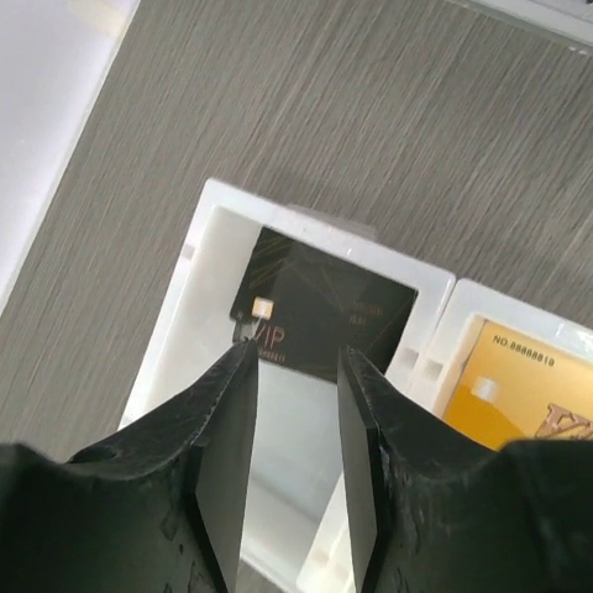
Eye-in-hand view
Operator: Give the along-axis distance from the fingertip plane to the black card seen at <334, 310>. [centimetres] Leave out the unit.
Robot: 7.7
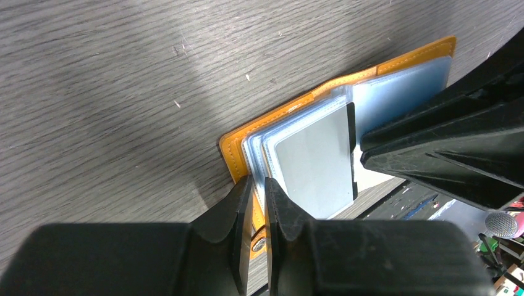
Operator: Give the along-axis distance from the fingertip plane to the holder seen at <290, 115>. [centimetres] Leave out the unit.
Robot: 2.4
